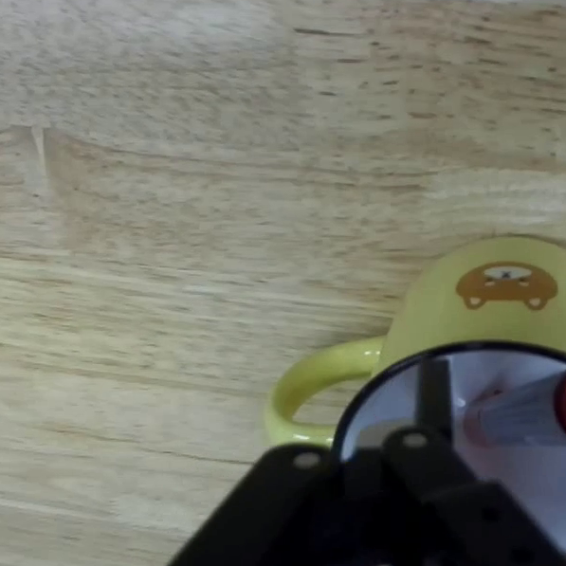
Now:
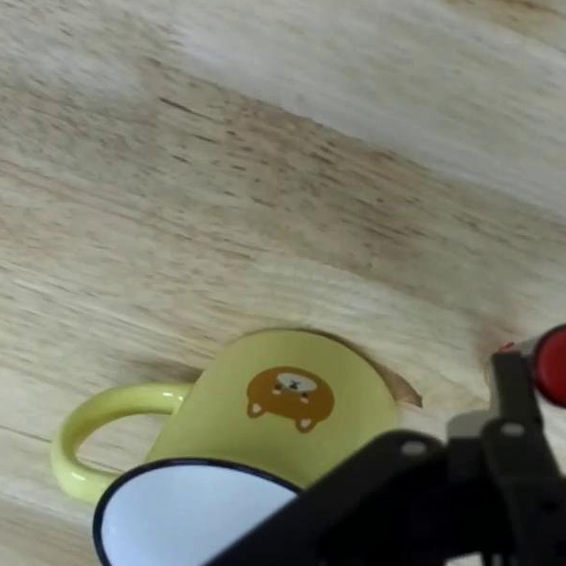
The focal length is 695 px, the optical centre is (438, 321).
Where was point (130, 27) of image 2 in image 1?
out of view
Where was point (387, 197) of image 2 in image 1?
[558, 64]
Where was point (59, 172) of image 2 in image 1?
[208, 150]
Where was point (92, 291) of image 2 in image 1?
[263, 277]
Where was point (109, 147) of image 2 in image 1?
[253, 104]
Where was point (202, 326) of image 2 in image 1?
[381, 285]
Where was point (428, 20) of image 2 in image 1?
out of view
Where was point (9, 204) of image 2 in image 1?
[166, 203]
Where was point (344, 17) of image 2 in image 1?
out of view
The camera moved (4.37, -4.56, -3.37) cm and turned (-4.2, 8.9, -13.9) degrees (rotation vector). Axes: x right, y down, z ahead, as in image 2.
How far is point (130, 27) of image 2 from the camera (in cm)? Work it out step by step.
In image 1: out of view, so can't triangulate
Depth by eye ≈ 23.3 cm
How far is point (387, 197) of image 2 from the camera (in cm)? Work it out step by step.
In image 1: (558, 64)
Lens distortion: small
With the camera's turn undone = (558, 64) rotated by (4.2, -8.9, 13.9) degrees = (516, 35)
Parallax in y = 35 - 197 = -162 px
Pixels from centre = 35 - 321 = -286 px
Depth = (focal length × move down - pixels from centre × move ahead) / parallax = (695 × (-4.56) - (-286) × (-3.37)) / (-162) = (-3169.2 - 963.82) / (-162) = -4133.02 / (-162) = 25.5 cm
